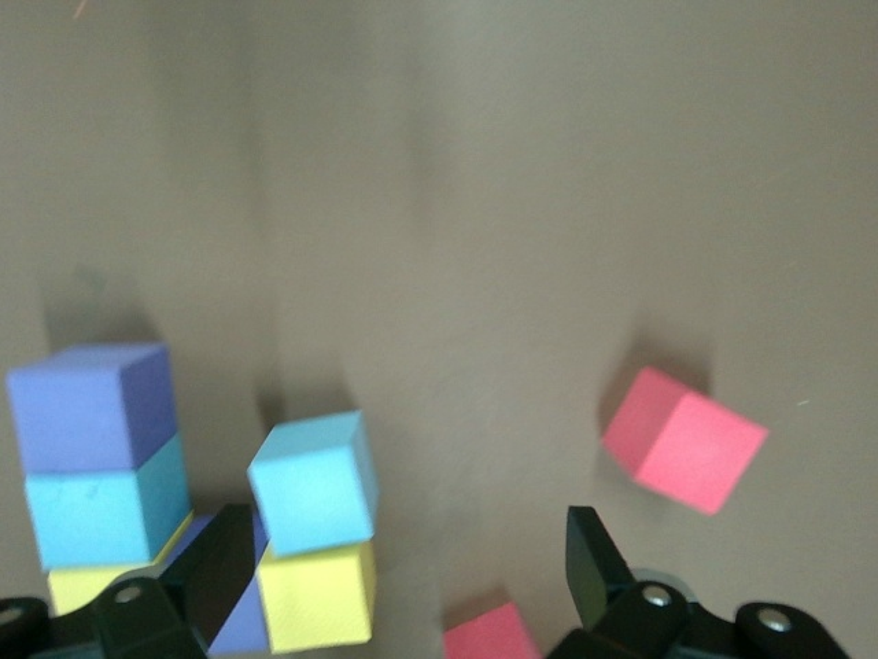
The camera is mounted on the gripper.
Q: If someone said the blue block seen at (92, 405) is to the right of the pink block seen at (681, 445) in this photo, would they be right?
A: no
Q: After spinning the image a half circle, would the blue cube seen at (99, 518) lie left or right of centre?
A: right
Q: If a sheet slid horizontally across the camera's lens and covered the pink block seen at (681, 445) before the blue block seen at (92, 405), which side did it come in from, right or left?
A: right
